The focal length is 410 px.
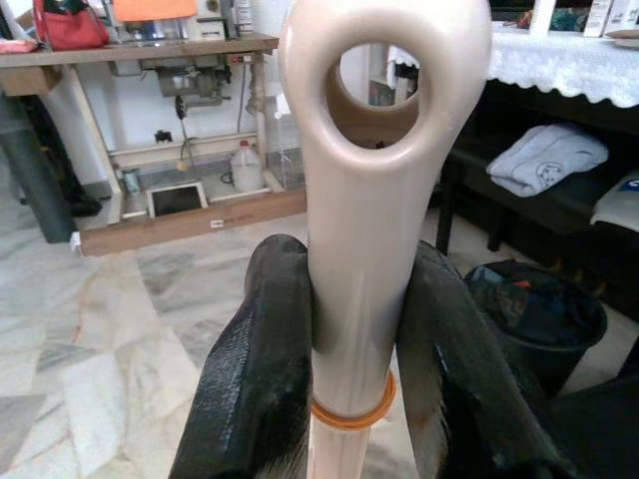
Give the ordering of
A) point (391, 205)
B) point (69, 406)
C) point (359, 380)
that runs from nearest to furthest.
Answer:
point (391, 205), point (359, 380), point (69, 406)

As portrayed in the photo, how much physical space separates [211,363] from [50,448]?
43.90 inches

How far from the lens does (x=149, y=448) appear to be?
898 millimetres

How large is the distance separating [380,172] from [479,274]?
957 mm

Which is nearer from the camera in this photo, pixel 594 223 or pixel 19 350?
pixel 594 223

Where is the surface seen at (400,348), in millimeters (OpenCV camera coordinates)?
(17, 24, 89)

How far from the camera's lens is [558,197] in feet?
2.912

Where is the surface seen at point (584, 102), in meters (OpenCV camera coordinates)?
(0.561, -0.288, 0.871)

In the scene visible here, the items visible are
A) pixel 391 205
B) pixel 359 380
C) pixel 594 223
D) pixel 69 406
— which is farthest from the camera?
pixel 69 406

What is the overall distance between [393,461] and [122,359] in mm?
751

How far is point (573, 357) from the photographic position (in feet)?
2.600

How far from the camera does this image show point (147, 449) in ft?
2.939

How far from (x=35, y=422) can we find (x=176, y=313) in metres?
0.423

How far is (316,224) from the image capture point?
7.3cm

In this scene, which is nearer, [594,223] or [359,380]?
[359,380]

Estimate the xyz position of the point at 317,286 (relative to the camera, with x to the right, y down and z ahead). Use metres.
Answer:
(-0.001, 0.010, 0.081)

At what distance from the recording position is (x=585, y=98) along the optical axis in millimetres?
872

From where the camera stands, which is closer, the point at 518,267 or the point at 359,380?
the point at 359,380

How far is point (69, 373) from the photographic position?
1.077 metres

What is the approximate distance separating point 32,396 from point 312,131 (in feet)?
4.165

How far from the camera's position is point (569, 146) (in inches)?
36.76

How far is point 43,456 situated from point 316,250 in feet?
3.674

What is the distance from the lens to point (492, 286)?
910 millimetres
